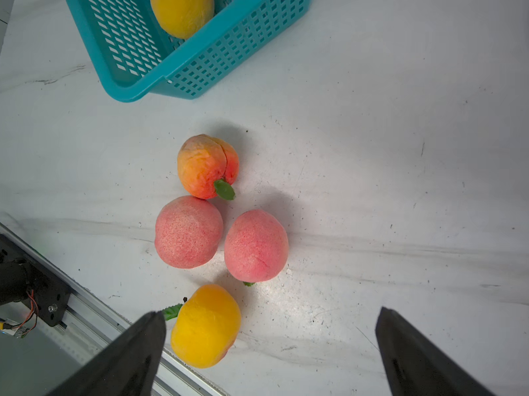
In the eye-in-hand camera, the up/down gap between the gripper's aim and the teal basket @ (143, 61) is 10.6 cm up.
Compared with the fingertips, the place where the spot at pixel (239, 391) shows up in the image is lower.
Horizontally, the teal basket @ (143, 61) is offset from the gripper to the left.
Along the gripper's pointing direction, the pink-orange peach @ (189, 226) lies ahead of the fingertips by 13.6 cm.
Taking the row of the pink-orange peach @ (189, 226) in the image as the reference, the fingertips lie below it.
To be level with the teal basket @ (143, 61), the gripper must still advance 24.7 cm.
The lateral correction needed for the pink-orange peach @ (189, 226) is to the left.
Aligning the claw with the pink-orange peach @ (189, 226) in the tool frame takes 8.6 cm left and 4.3 cm down.
